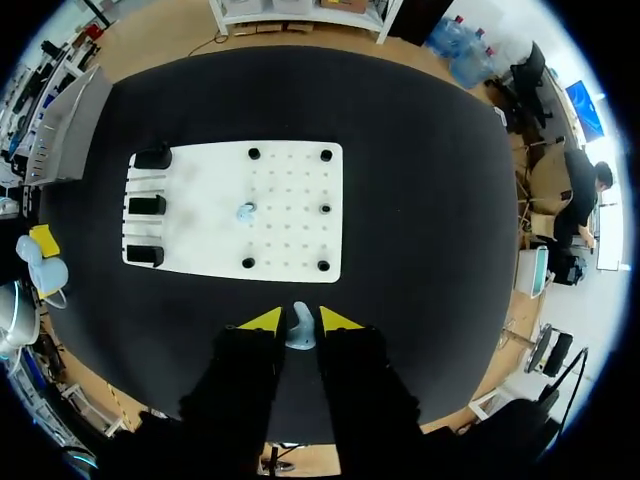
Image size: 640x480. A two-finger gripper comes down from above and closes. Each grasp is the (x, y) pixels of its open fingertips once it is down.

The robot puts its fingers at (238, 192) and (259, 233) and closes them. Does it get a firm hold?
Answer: Yes

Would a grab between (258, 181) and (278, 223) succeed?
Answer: No

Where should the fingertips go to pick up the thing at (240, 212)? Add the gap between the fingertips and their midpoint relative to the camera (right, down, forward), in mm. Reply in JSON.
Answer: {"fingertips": [[233, 211], [263, 212]], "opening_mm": 32, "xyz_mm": [-63, -22, 218]}

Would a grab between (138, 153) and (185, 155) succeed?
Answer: Yes

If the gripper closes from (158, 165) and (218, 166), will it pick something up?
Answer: No

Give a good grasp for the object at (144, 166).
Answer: [[159, 181], [166, 141]]

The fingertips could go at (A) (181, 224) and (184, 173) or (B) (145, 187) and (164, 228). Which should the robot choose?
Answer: B

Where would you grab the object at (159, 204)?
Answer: [[151, 224], [154, 190]]

